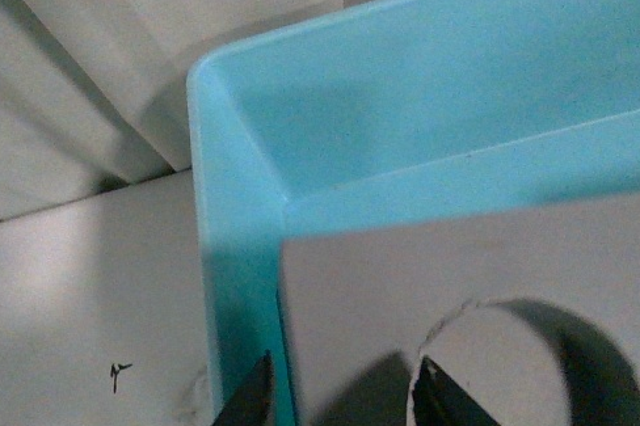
How far away along the pointing direction is the cube at (x=497, y=270) from the gripper fingertips, in centimetres? -> 1.6 centimetres
Find the gripper displacement, left-right and up-down in the camera view, that aligns it with the cube at (x=497, y=270). [centimetres] -> 3.6 centimetres to the right; 1.0 centimetres up
